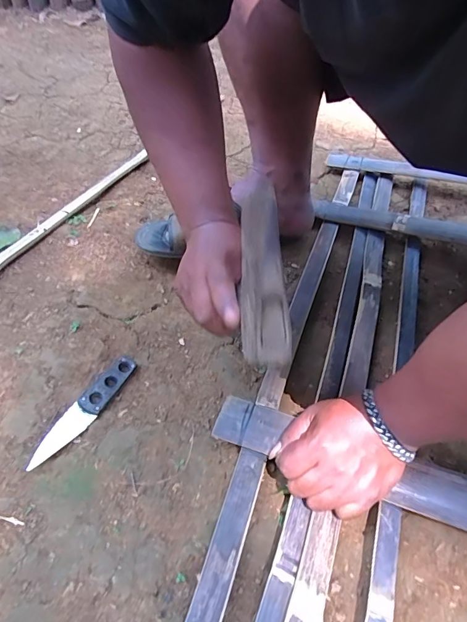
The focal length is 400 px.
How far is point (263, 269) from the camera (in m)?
0.274
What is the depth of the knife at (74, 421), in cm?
45.8
